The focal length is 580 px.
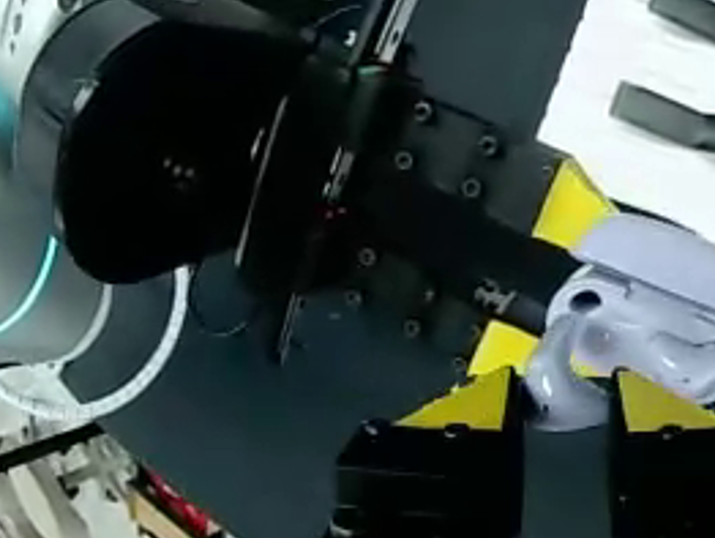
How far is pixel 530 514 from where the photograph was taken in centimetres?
35.1

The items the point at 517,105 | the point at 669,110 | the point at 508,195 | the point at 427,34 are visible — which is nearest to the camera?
the point at 508,195

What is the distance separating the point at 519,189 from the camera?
13.7cm

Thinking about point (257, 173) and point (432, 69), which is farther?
point (432, 69)

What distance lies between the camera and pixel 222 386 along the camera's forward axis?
1.537 ft

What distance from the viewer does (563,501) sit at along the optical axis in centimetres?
33.8

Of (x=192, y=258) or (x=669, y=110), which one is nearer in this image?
(x=192, y=258)

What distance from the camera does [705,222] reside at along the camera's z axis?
26.4 centimetres

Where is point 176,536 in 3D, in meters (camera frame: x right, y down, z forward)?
(-0.621, 0.821, 1.600)

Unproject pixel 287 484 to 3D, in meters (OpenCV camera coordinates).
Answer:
(-0.067, 0.175, 0.451)

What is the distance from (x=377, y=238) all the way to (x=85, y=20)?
0.099 meters

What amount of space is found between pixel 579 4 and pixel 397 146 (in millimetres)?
212

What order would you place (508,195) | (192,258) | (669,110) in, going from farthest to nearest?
(669,110) > (192,258) > (508,195)

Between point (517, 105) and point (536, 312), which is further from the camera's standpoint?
point (517, 105)

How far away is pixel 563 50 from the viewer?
297 mm

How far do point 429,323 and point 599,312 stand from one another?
0.158 ft

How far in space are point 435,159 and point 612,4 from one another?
0.676 ft

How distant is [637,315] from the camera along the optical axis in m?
0.125

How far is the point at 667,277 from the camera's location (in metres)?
0.110

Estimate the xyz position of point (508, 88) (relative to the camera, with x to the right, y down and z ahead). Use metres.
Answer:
(0.087, -0.106, 0.317)

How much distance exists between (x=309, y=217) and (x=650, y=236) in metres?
0.094

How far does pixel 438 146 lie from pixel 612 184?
182 millimetres

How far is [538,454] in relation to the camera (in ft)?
1.118
